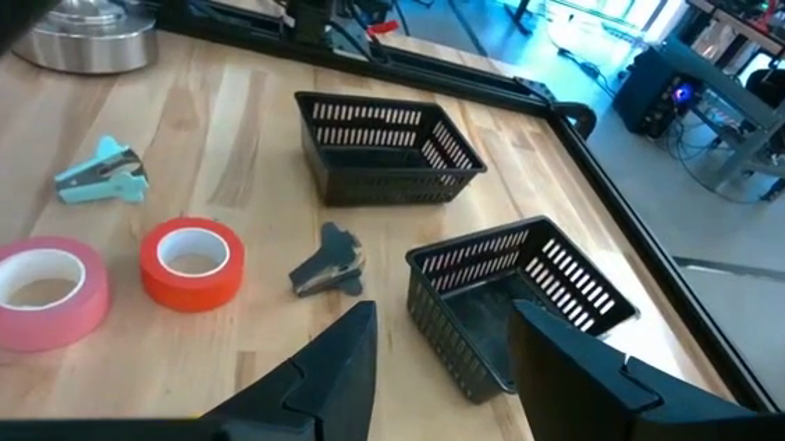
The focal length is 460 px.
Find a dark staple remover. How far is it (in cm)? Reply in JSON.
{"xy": [330, 270], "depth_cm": 30.9}
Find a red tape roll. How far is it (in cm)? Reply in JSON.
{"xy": [191, 292], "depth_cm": 27.0}
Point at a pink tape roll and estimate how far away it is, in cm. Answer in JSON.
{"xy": [42, 327], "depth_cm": 23.0}
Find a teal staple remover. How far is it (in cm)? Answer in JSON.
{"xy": [110, 175], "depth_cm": 31.4}
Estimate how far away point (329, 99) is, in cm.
41.9
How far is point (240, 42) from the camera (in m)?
0.53
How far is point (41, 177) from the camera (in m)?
0.32
